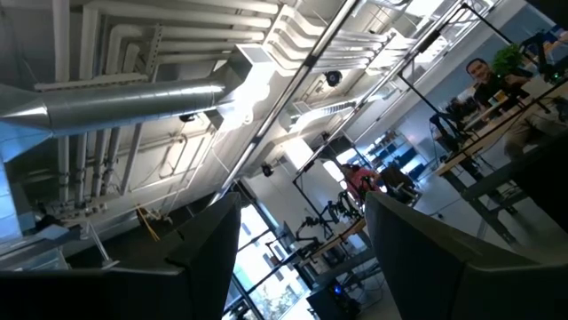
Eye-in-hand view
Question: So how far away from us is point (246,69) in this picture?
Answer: About 232.9 cm.

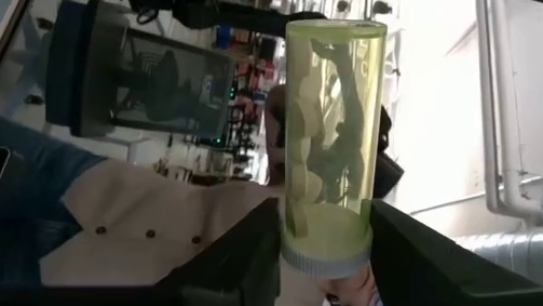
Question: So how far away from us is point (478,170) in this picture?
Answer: About 305.4 cm.

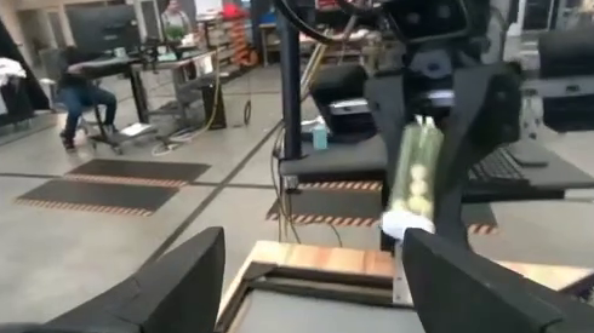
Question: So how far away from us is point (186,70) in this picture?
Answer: About 469.2 cm.

